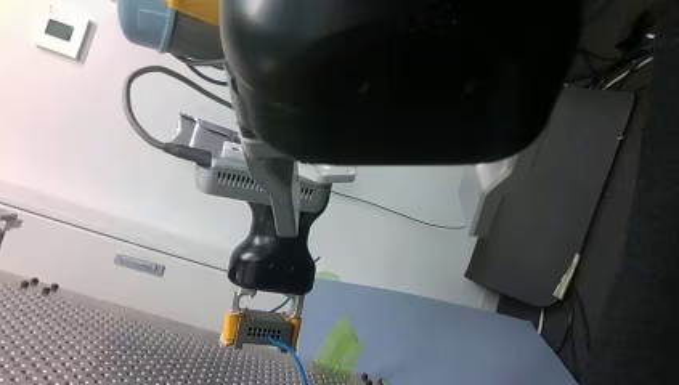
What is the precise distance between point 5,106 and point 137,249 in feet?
1.66

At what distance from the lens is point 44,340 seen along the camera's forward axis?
0.53 metres

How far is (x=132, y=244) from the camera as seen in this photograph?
121.5 cm

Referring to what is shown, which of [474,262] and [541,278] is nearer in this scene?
[541,278]

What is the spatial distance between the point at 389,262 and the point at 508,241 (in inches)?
13.91

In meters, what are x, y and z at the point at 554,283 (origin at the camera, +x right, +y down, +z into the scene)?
(0.572, 0.241, 1.289)

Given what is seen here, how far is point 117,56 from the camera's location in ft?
4.31

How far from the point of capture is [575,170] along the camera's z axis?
1.33 metres

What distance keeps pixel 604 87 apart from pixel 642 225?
2.660 feet

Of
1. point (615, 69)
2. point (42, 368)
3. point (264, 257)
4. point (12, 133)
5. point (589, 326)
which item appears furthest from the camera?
point (615, 69)

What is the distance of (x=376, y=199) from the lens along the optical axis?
1.51 metres

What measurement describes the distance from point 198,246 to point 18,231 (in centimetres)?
41.3

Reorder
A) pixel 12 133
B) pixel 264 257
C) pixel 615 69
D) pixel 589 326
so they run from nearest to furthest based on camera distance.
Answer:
pixel 264 257, pixel 589 326, pixel 12 133, pixel 615 69

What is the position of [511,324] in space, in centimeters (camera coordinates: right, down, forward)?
(46.0, 35.5, 129.5)

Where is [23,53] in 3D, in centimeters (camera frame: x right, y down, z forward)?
(-81.9, -35.9, 128.2)

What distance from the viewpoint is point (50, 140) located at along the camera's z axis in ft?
4.15

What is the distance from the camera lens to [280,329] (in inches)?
16.01

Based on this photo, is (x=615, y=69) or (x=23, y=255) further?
(x=615, y=69)

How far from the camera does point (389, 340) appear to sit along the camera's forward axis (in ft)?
3.45

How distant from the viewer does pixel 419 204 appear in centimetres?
152.3

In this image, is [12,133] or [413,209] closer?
[12,133]

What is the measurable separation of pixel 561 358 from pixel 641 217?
0.56m

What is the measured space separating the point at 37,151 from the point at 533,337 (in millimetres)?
1363
